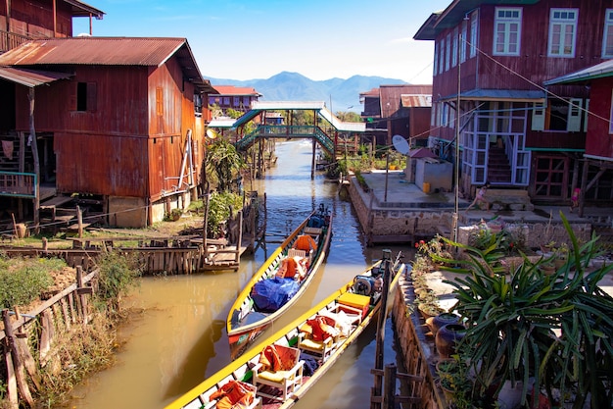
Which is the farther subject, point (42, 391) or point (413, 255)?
point (413, 255)

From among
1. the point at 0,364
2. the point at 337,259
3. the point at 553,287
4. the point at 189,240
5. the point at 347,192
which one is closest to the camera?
the point at 553,287

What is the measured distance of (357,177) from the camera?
3108 centimetres

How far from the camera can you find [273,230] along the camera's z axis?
2439 centimetres

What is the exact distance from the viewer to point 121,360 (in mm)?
12414

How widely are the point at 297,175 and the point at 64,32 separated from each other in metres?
21.0

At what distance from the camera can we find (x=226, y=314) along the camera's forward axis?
15.5 metres

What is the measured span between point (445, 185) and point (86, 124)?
52.1ft

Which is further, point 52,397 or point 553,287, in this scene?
point 52,397

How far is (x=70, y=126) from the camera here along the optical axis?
2025cm

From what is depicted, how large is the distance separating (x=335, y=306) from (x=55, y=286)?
6.68 m

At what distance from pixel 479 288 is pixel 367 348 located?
6.87 meters

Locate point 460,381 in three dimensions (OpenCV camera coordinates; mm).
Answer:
(2316, 2647, 7941)

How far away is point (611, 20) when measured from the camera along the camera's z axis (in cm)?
2150

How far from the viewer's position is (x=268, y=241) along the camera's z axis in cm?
2200

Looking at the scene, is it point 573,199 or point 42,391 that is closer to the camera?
point 42,391

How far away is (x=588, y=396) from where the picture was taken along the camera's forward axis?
8102 millimetres

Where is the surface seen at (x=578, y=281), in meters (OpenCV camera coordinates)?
(3.58, 1.02, 6.96)

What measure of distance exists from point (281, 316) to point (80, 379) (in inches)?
218

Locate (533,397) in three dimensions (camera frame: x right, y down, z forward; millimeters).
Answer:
(3120, 2655, 7277)

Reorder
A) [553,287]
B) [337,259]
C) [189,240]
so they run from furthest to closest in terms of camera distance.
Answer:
[337,259] > [189,240] > [553,287]

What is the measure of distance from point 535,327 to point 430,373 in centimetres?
294

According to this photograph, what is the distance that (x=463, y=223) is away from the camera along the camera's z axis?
1977cm
